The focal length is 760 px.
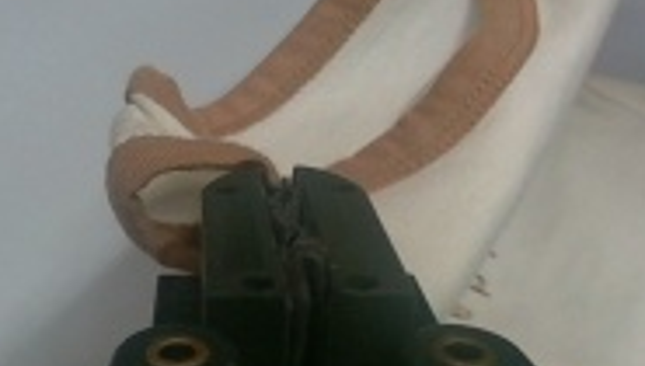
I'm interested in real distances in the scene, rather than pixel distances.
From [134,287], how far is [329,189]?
0.450 ft

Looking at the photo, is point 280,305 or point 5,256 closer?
point 280,305

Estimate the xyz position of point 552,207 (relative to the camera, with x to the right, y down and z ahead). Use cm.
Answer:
(7.7, 0.9, 27.3)

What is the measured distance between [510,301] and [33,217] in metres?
0.16

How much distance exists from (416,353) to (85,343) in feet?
0.55

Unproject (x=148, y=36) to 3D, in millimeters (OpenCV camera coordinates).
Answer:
(-73, -61, 312)

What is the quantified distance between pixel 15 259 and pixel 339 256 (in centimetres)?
17.8

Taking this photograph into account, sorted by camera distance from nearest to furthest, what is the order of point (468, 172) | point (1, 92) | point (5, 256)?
point (468, 172), point (5, 256), point (1, 92)

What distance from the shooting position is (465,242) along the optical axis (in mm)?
143

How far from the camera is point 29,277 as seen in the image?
231mm

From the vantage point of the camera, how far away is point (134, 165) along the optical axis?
0.12 metres

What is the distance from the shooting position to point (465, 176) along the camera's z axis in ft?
0.50

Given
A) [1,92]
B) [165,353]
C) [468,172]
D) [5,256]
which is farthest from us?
[1,92]

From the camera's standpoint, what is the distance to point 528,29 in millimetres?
178

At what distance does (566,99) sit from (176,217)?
101mm

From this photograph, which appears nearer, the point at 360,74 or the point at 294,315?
the point at 294,315

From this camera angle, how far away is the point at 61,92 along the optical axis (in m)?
0.29

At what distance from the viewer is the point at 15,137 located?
0.27 meters

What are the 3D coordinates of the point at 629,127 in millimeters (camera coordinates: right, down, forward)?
(112, -20, 302)

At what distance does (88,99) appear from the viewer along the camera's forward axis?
285 mm

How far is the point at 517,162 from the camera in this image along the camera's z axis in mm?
162

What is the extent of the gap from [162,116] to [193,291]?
0.04 metres

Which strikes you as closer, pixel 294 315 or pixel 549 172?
pixel 294 315
